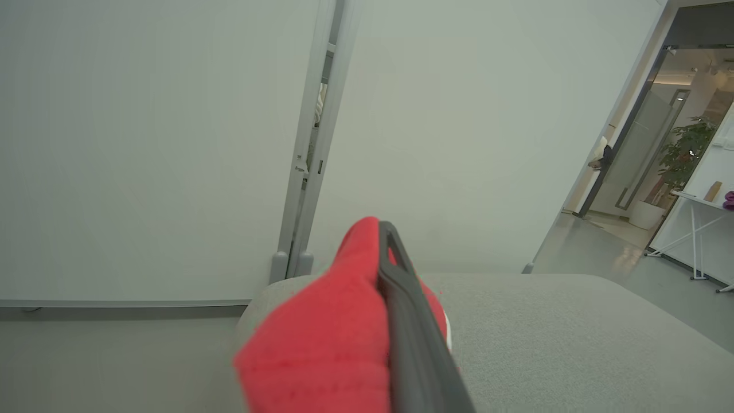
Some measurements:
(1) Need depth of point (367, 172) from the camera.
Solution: 76.1 centimetres.
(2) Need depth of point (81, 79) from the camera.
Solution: 48.1 centimetres.
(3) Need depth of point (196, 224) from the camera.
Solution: 65.7 centimetres.
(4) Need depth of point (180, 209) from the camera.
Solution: 63.2 centimetres.
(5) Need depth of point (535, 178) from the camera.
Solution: 99.8 centimetres.
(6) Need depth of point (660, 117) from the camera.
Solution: 334.6 centimetres.
